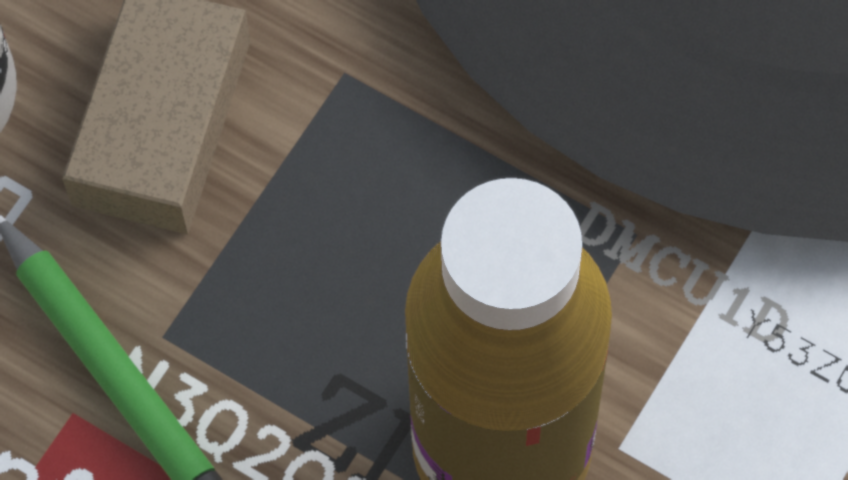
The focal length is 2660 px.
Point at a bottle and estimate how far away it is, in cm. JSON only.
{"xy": [507, 340], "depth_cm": 58.1}
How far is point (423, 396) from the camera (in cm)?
62.2
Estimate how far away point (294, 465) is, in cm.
69.8
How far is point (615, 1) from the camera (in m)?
0.740
